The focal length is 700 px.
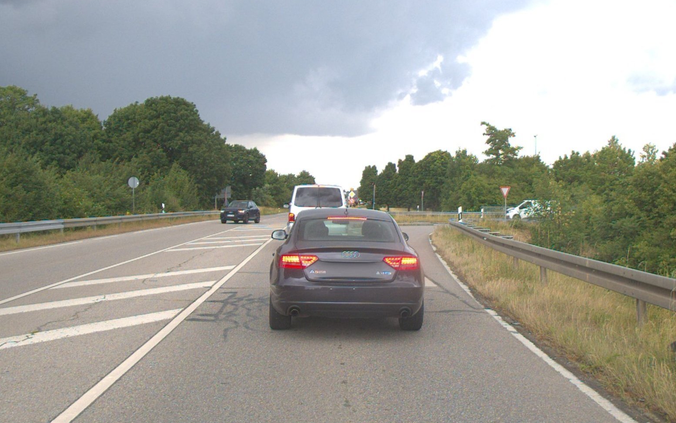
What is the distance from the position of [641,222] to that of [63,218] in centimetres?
2443

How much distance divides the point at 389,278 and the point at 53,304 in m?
5.27

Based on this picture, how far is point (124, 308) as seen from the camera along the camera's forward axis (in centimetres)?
990

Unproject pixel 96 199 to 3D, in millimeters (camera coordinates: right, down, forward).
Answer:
(-12588, -572, 36796)

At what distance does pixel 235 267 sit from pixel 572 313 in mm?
9198

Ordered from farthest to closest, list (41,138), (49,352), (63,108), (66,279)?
(63,108), (41,138), (66,279), (49,352)

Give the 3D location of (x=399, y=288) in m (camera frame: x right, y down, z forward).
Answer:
(0.65, 0.77, 7.43)

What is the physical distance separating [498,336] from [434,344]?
3.07 feet

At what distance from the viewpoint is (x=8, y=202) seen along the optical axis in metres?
25.8

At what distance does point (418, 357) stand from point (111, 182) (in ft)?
116

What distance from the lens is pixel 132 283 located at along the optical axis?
41.8 ft

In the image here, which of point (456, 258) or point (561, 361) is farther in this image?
point (456, 258)

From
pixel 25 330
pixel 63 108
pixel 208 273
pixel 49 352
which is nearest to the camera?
pixel 49 352

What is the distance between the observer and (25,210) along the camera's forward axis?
26.7 m

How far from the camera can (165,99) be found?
253ft

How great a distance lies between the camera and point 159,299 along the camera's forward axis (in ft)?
35.2

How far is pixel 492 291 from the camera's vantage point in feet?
36.9

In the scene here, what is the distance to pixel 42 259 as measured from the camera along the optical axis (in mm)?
17484

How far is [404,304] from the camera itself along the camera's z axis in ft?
24.6

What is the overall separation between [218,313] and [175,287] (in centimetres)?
278

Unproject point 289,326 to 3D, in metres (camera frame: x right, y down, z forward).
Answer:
(-0.55, 1.25, 8.12)

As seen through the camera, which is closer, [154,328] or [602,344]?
[602,344]

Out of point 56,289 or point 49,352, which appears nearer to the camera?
point 49,352
